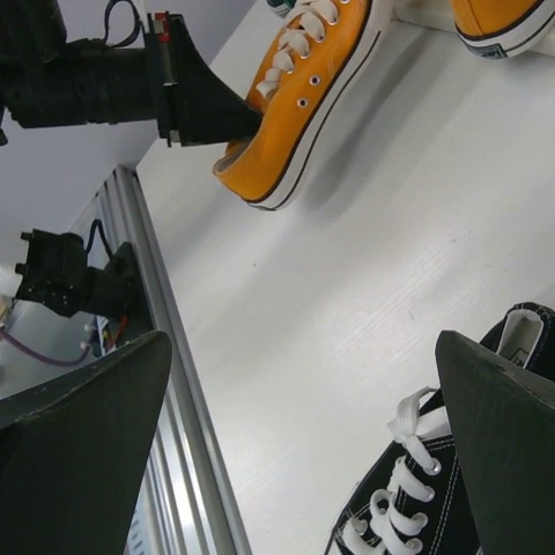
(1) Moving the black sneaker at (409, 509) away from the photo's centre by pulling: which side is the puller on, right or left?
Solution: right
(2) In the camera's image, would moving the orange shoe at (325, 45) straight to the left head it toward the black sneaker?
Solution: no
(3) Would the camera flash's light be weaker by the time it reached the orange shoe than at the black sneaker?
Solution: yes
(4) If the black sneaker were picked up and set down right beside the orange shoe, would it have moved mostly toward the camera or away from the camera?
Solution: away from the camera
